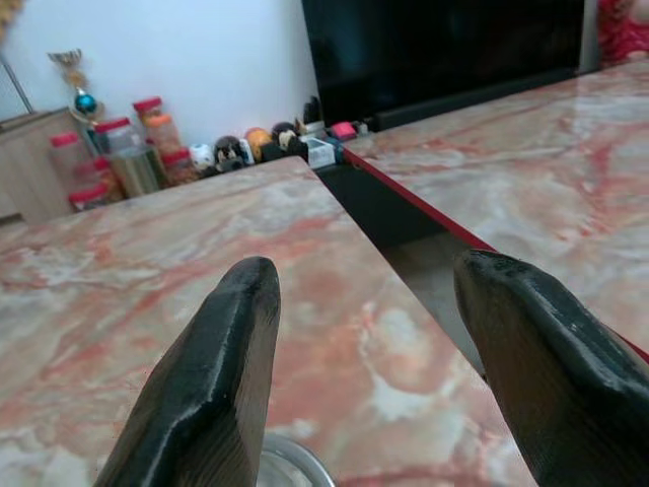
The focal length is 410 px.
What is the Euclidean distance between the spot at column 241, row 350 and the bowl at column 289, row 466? 193 millimeters
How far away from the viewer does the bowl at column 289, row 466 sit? 224 millimeters
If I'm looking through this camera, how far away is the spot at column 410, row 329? 345 millimeters
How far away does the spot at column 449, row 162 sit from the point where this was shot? 663 millimeters
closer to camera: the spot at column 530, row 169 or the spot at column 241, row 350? The spot at column 241, row 350
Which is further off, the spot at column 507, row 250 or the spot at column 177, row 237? The spot at column 177, row 237
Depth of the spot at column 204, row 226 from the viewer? 641 millimeters
